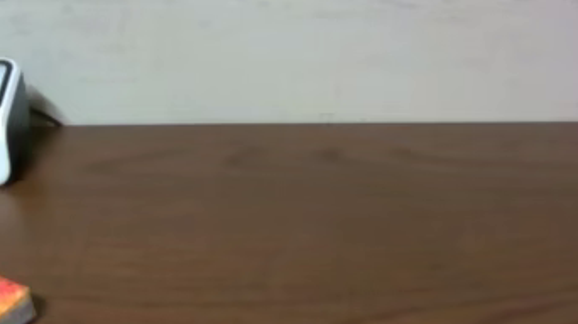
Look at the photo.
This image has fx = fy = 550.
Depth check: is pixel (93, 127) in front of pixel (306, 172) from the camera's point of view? Nope
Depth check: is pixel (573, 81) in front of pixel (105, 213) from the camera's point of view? Nope
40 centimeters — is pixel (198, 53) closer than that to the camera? Nope
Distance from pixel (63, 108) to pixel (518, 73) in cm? 48.3 centimeters
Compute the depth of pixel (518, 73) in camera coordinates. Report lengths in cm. 62.3 centimeters
